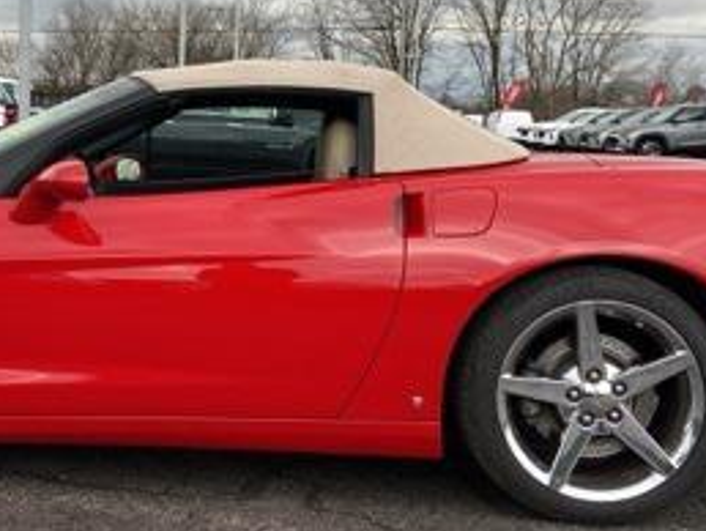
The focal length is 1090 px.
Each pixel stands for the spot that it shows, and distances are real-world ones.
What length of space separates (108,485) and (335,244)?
1.02 metres

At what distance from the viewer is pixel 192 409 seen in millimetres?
3116

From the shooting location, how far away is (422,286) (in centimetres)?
312

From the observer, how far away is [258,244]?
10.1ft

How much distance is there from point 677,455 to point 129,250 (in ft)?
5.38

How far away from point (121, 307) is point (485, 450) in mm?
1100

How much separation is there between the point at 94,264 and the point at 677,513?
1.85m

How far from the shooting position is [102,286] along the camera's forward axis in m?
3.01

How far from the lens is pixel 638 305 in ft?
10.6

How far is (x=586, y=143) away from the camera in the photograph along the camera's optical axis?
35731 millimetres

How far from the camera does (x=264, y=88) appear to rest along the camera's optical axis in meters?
3.36

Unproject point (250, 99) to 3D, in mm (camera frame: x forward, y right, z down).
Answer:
(3358, -318, -513)

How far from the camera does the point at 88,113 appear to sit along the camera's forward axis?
3275mm

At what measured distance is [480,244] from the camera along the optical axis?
3163 millimetres

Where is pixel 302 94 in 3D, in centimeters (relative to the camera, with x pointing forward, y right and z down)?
(337, -16, -53)

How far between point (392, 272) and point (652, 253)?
2.36 ft

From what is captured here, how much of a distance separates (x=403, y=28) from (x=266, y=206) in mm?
71134

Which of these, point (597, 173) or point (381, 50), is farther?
point (381, 50)

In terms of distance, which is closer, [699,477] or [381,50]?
[699,477]

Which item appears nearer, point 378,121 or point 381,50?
point 378,121

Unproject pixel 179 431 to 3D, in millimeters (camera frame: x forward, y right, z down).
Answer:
(3150, -504, 479)
